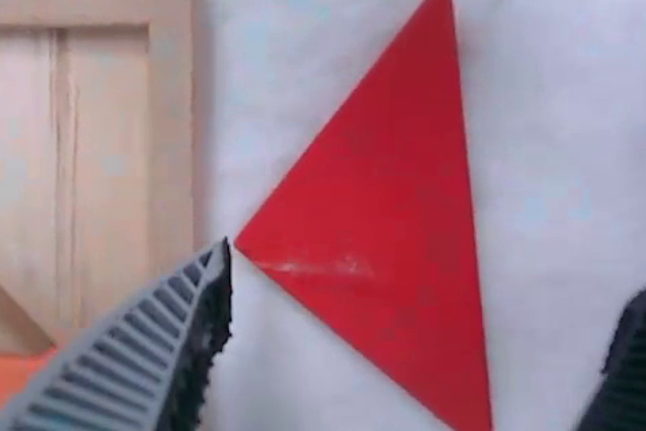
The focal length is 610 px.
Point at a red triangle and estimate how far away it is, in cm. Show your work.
Position in the image: (394, 222)
Endpoints: (238, 237), (472, 215)
Size in pixels = √((472 - 238)² + (237 - 215)²) = 235 px
Real size ≈ 4.8 cm
Distance from the camera = focal length × real size / size in pixels = 610 × 4.8 / 235 = 12.5 cm
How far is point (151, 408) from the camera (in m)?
0.08
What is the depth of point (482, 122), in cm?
12.3
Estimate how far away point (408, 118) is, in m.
0.12
